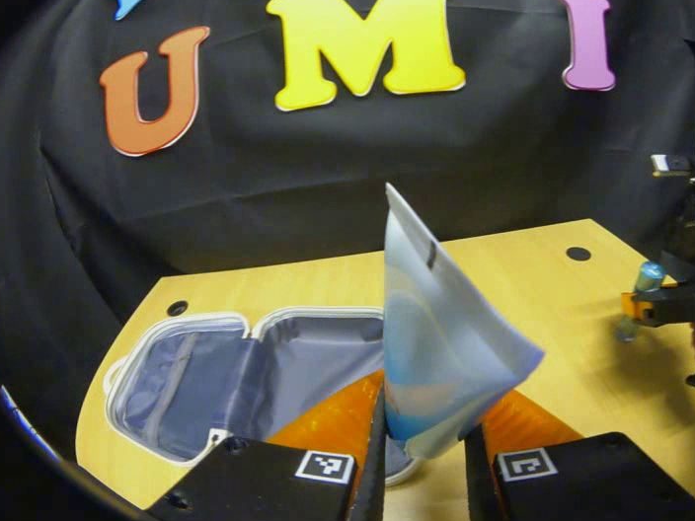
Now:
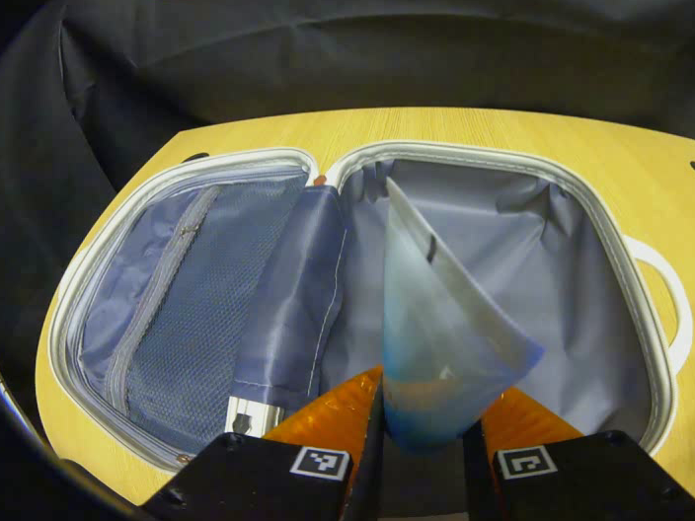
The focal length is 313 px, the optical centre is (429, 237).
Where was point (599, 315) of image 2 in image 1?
hidden
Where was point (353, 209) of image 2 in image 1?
[274, 348]
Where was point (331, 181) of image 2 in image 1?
[255, 335]
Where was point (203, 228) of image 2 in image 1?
[192, 357]
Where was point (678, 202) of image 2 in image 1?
[535, 297]
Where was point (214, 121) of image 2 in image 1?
[186, 272]
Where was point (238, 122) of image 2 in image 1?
[205, 272]
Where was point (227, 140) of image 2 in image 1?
[198, 290]
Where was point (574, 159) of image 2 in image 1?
hidden
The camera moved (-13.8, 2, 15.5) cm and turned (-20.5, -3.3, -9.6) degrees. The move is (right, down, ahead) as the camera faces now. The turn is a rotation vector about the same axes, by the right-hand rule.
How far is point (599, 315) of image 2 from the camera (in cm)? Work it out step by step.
Match in image 1: hidden, so can't triangulate
Depth ≈ 17.7 cm
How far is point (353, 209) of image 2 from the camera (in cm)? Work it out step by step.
Match in image 1: (274, 348)
Lens distortion: too large to triangulate
Depth ≈ 25.1 cm
